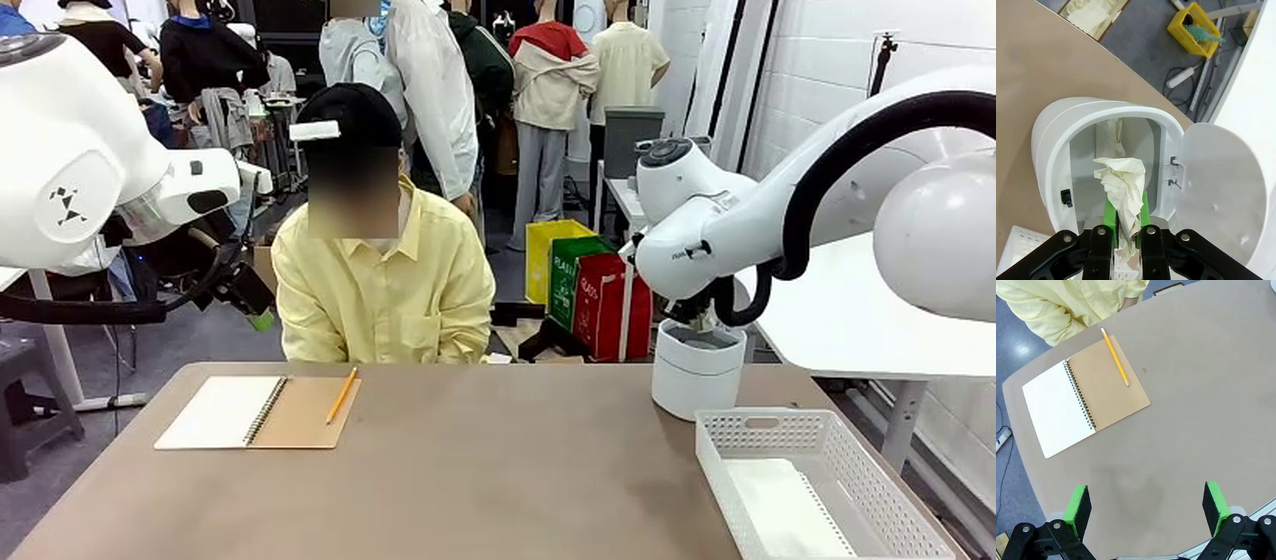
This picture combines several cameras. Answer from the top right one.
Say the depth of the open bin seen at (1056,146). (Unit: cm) 13.3 centimeters.
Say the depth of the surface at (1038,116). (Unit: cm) 24.3 centimeters.
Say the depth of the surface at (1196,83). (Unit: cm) 156.5 centimeters.
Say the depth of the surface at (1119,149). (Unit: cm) 28.4 centimeters.
